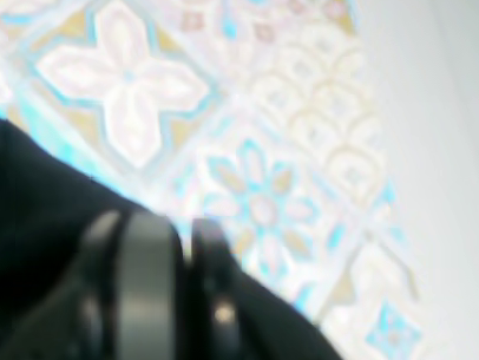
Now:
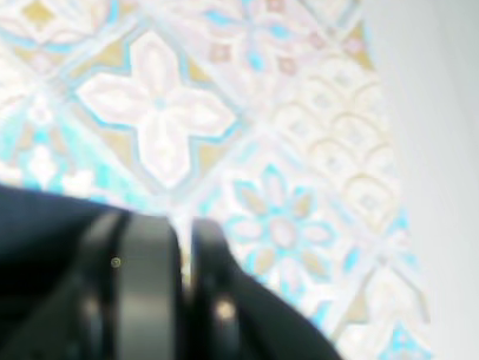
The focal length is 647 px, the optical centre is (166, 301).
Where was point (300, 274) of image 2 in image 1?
[281, 253]
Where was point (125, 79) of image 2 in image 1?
[89, 51]
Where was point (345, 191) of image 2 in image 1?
[327, 165]
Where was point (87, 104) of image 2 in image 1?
[49, 79]
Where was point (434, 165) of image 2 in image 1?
[422, 134]
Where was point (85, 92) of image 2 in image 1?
[46, 66]
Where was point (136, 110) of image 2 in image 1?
[102, 84]
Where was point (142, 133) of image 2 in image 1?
[108, 110]
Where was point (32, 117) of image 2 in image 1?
out of view
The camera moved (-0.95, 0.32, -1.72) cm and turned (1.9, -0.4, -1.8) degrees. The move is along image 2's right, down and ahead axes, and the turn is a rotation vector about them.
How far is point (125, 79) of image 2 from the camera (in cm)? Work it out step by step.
In image 1: (89, 51)
Lens distortion: small
Corrected for the turn = (89, 51) rotated by (-1.9, 0.4, 1.8) degrees = (102, 73)
Shift in x = 102 - 125 = -23 px
Pixels from centre = 102 - 166 = -64 px
Depth = (focal length * move right - pixels from centre * move ahead) / shift = (647 * (-0.95) - (-64) * (-1.72)) / (-23) = (-614.65 - 110.08) / (-23) = -724.73 / (-23) = 31.5 cm
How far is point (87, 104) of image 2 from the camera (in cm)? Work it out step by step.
In image 1: (49, 79)
Lens distortion: small
Corrected for the turn = (49, 79) rotated by (-1.9, 0.4, 1.8) degrees = (62, 100)
Shift in x = 62 - 87 = -25 px
Pixels from centre = 62 - 166 = -104 px
Depth = (focal length * move right - pixels from centre * move ahead) / shift = (647 * (-0.95) - (-104) * (-1.72)) / (-25) = (-614.65 - 178.88) / (-25) = -793.53 / (-25) = 31.7 cm
